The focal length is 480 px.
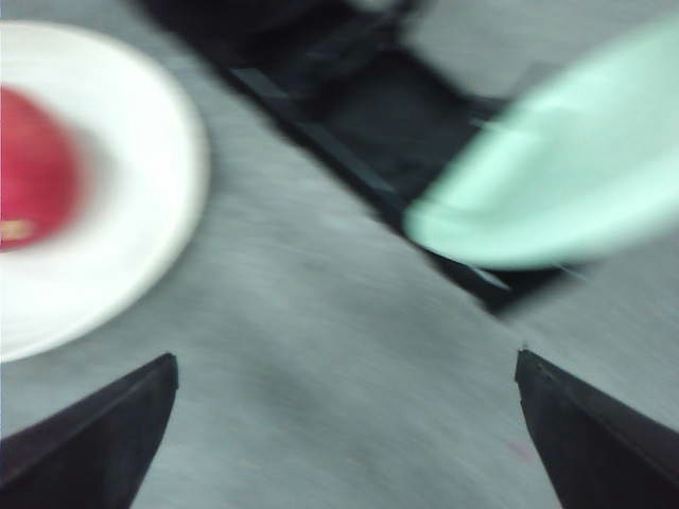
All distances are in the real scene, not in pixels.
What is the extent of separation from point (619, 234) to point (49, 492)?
177mm

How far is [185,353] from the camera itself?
25.5 centimetres

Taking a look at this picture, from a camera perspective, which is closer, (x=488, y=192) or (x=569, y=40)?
(x=488, y=192)

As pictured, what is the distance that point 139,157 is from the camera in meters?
0.293

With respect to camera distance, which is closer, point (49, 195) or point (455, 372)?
point (49, 195)

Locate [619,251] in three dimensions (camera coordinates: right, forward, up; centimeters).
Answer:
(18.7, 33.3, 0.1)

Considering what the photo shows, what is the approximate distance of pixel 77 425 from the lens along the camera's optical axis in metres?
0.081

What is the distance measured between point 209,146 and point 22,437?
0.825ft

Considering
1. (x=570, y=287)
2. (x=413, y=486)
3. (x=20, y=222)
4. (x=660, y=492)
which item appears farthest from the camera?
(x=570, y=287)

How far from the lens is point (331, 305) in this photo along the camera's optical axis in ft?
0.918

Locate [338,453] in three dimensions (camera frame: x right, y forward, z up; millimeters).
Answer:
(-5, 251, -104)

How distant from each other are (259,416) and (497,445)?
0.132 m

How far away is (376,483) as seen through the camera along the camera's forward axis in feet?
0.817

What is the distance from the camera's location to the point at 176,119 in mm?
282

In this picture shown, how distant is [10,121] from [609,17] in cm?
46.5

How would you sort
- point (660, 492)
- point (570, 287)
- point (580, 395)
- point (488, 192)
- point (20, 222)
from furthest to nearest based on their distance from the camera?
point (570, 287) → point (488, 192) → point (20, 222) → point (580, 395) → point (660, 492)

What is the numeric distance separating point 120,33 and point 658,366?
414 mm

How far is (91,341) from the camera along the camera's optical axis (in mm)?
249

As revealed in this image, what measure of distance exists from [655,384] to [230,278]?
0.268 m

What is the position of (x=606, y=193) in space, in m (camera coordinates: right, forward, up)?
(0.084, 0.158, 0.020)

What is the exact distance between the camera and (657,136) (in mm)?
214

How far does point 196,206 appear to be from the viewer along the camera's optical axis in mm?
289

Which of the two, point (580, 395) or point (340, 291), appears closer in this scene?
point (580, 395)
